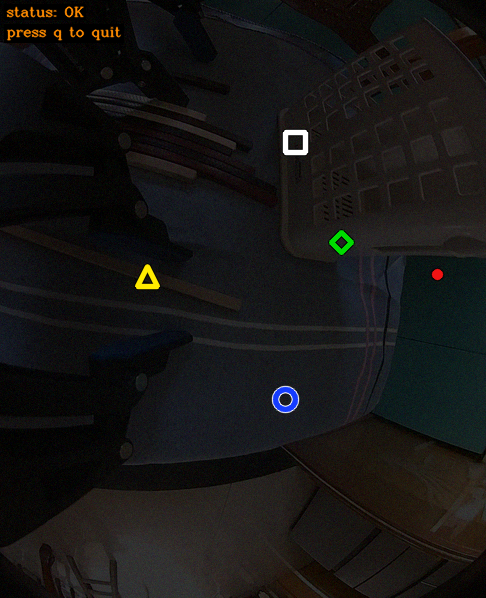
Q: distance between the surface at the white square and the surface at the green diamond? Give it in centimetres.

8.6

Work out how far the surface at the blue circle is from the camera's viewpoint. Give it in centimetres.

15.7

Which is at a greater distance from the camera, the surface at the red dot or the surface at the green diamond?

surface at the red dot

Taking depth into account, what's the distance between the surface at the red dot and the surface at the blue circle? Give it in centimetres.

112.9

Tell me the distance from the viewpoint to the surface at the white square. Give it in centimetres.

14.1

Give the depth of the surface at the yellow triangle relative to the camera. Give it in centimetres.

11.7

